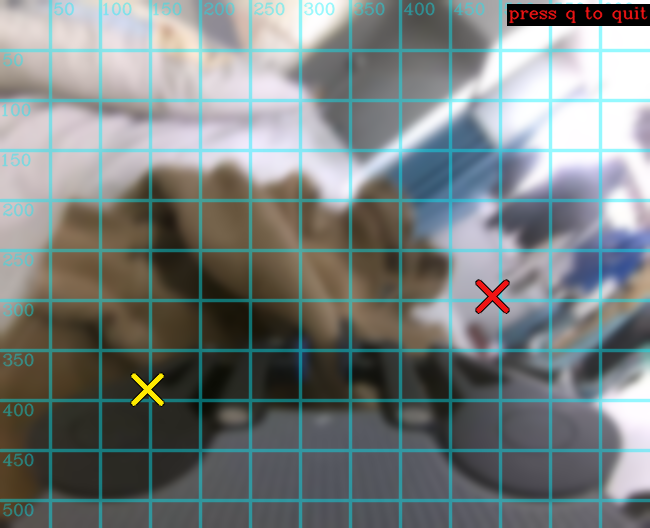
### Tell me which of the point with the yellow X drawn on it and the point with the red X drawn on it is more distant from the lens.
The point with the red X drawn on it

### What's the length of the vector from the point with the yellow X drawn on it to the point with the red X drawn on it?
275 cm

